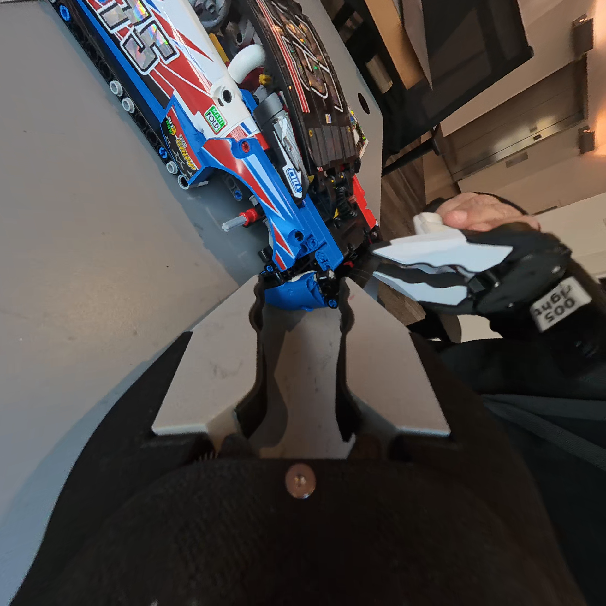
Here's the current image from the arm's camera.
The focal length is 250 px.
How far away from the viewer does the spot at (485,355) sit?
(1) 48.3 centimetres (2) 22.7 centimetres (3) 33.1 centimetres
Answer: 3
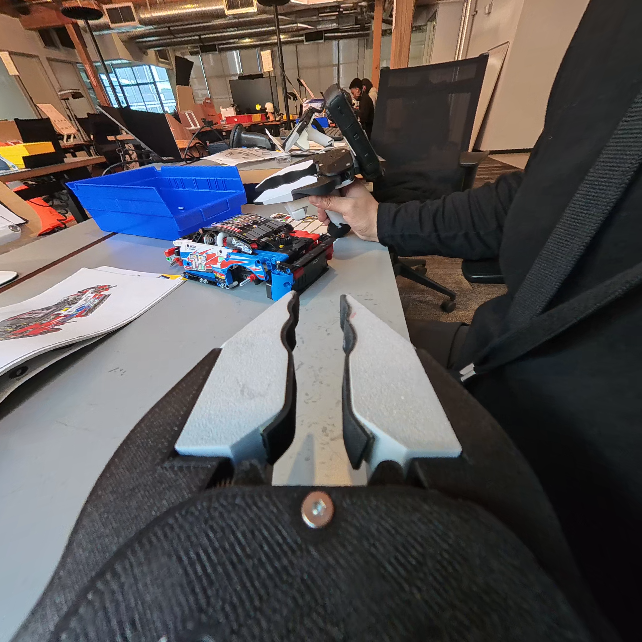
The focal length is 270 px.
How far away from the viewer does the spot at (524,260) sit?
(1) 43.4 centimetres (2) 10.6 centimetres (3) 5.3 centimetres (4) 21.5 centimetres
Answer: 4
